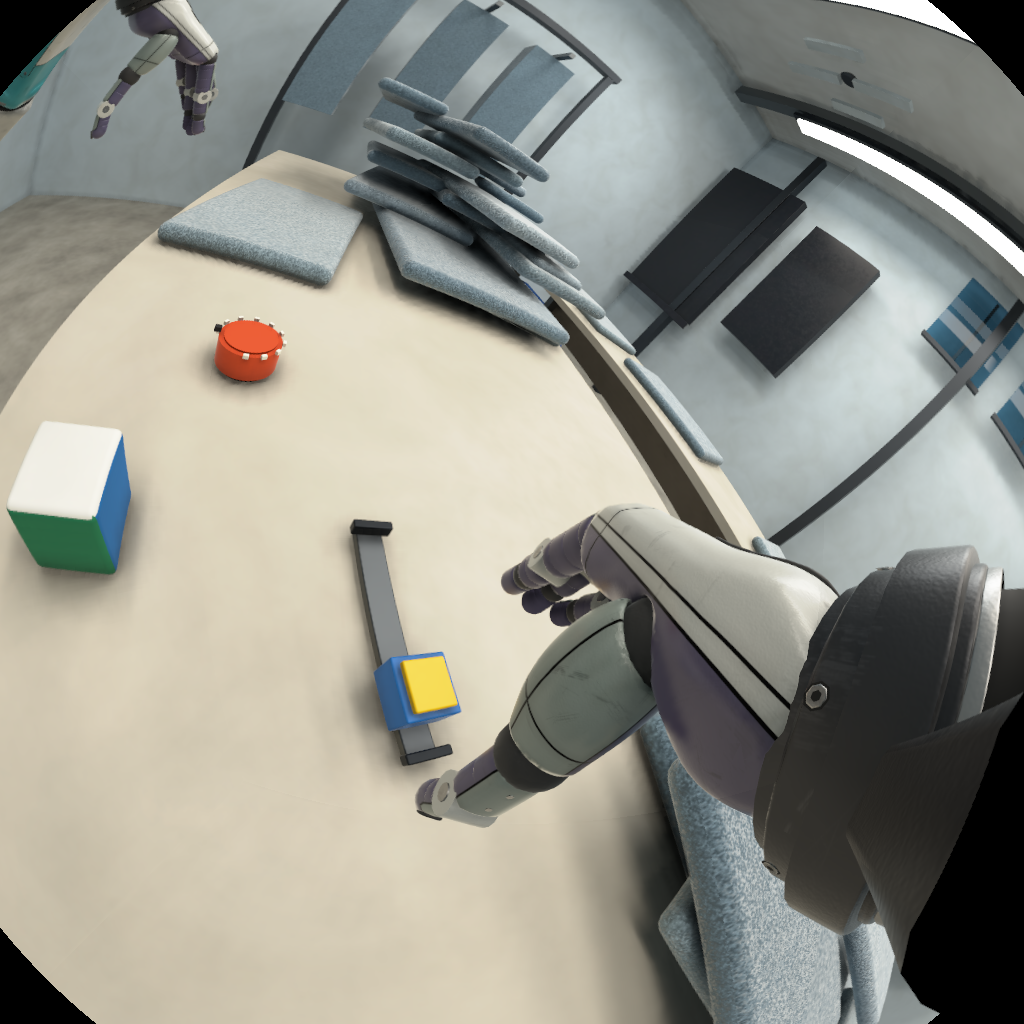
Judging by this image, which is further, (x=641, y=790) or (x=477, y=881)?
(x=641, y=790)

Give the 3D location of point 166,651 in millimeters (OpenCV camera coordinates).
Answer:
(-273, 110, 217)

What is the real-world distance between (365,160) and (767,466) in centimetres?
443.8

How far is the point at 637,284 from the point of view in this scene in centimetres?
389.1

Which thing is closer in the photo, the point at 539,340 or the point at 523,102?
the point at 539,340

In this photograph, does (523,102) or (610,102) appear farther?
(610,102)

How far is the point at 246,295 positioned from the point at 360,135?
3242 millimetres

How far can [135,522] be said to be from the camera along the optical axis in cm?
24.7

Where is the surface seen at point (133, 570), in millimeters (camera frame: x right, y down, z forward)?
(-323, 50, 227)

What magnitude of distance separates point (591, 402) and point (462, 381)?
532 millimetres

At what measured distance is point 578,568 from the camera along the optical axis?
150mm

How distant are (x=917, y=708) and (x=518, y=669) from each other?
17.16 inches

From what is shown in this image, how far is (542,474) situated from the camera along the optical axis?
71.5 centimetres

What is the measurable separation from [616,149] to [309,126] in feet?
9.447

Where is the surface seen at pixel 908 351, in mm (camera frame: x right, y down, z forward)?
(3345, -1354, 1949)

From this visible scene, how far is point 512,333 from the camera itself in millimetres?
1128

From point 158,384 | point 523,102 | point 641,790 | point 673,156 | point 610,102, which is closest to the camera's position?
point 158,384

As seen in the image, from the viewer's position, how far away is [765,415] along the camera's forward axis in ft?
10.040

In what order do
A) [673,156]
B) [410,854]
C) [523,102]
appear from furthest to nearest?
[673,156]
[523,102]
[410,854]

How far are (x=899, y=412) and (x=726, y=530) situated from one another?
264.5 cm

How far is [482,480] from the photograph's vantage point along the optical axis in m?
0.597

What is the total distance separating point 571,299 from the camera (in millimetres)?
1219

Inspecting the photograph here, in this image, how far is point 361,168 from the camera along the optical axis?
2327 millimetres
